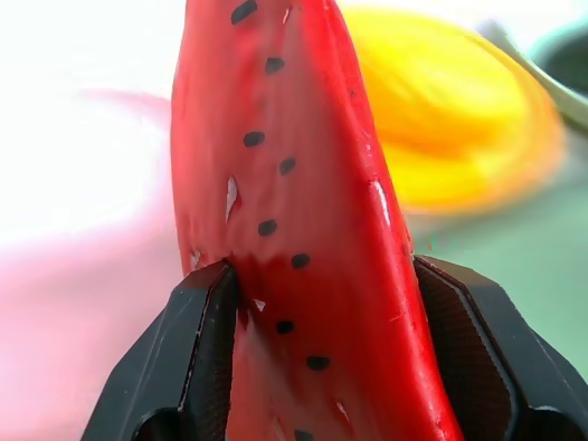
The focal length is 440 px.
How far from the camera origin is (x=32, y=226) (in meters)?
0.201

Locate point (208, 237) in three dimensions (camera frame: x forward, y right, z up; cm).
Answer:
(10.8, -2.1, -0.4)

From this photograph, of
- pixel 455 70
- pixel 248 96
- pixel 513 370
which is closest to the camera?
pixel 513 370

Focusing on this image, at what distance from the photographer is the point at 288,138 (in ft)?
0.245

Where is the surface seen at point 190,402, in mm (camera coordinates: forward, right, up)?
(60, -14, -25)

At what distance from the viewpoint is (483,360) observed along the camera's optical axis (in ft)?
0.205

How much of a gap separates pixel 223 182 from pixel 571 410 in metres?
0.073

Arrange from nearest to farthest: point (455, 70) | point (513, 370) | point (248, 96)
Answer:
point (513, 370)
point (248, 96)
point (455, 70)

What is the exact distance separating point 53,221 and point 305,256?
173 mm

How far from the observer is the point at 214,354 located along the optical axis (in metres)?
0.071

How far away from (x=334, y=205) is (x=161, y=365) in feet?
0.114

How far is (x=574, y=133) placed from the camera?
0.282 m

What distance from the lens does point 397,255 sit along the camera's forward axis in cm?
6.4

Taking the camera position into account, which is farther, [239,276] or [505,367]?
[239,276]

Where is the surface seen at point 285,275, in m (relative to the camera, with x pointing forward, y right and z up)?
(0.081, -0.002, -0.010)

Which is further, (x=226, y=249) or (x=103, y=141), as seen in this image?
(x=103, y=141)

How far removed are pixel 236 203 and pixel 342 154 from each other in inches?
1.34

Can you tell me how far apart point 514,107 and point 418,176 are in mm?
68

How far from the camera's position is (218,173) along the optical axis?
9.7 cm

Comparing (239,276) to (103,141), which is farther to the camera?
(103,141)

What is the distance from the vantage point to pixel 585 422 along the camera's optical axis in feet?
0.185

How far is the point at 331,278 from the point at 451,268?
26mm

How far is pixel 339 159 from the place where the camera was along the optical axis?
0.217 feet
